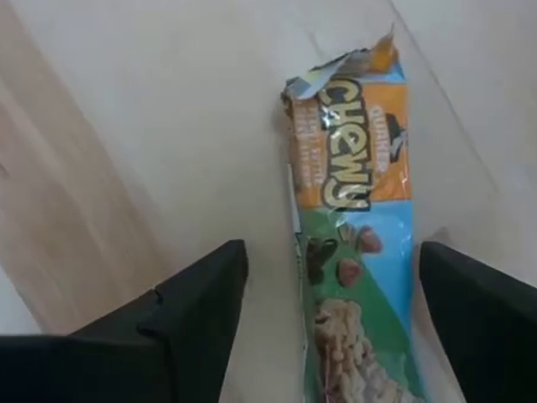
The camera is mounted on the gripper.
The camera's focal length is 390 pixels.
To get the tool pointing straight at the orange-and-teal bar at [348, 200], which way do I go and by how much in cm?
0.3 cm right; 1.9 cm up
